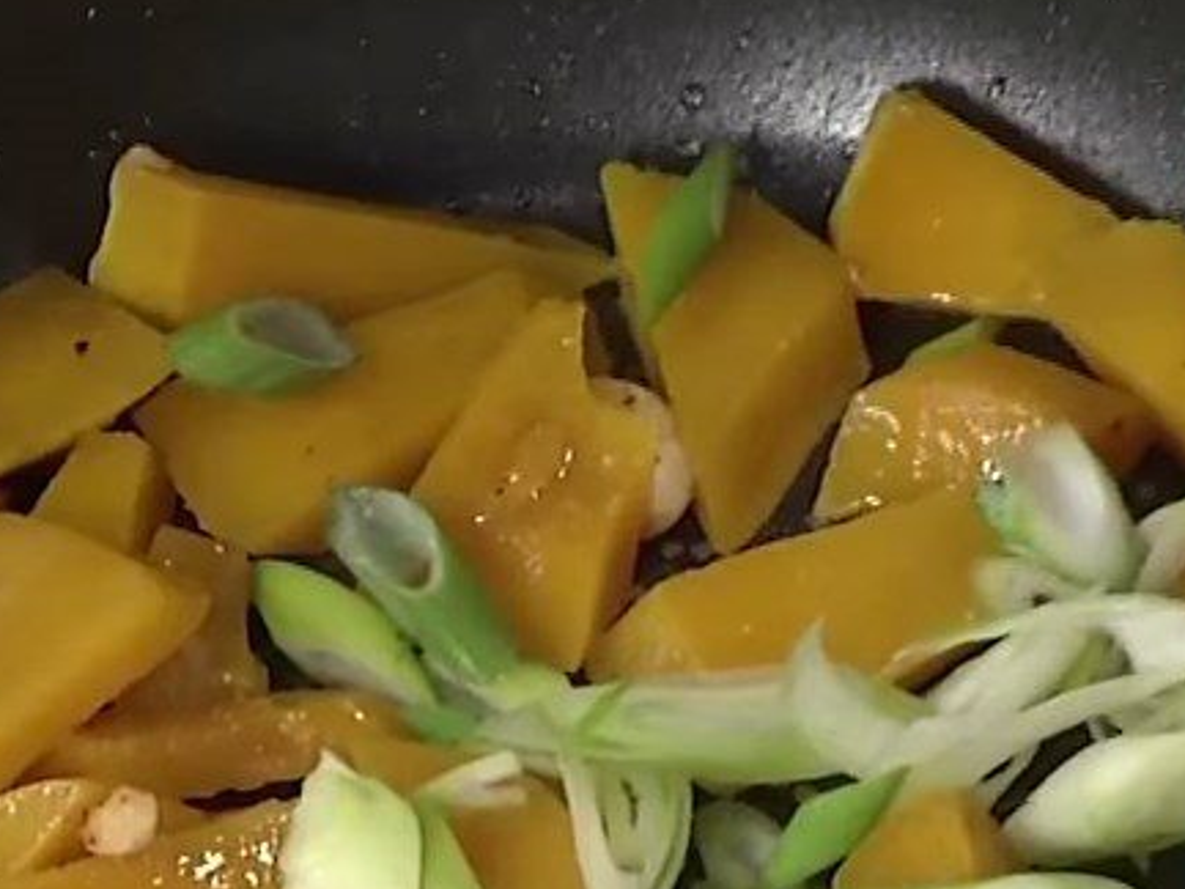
[request] how long is the yellow pumpkin chunk at x=305, y=248 actually, not in the image
I need it in centimeters. Round it. Just the number.
[reply] 6
[request] How far off is the yellow pumpkin chunk at x=305, y=248 from whoever took this picture, in centimeters? Round it. Just the number.
[reply] 53
